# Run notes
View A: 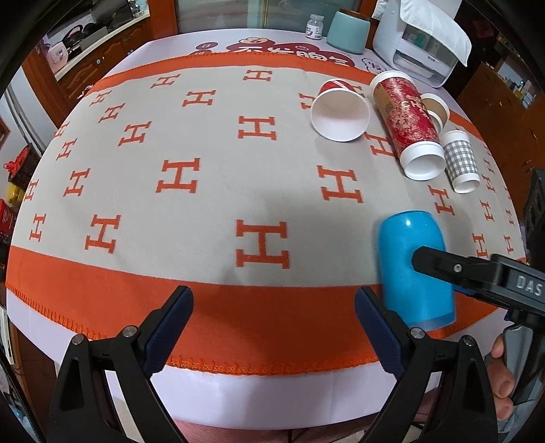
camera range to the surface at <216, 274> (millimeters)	163
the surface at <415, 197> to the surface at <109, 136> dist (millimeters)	418
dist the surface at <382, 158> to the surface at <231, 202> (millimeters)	190
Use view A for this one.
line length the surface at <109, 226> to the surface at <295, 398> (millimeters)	235
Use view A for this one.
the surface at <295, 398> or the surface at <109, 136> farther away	surface at <109, 136>
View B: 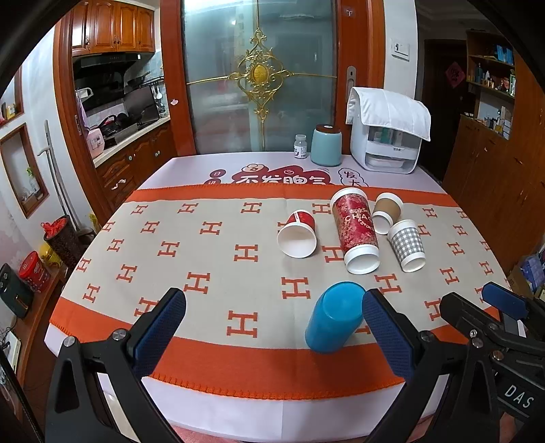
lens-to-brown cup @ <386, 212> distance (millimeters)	385
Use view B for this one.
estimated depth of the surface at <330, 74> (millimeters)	598
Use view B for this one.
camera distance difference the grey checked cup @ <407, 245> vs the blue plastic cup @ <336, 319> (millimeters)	127
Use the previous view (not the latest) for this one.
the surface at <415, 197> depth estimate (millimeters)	211
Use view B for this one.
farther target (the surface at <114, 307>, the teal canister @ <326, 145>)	teal canister @ <326, 145>
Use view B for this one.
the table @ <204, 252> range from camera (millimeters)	386
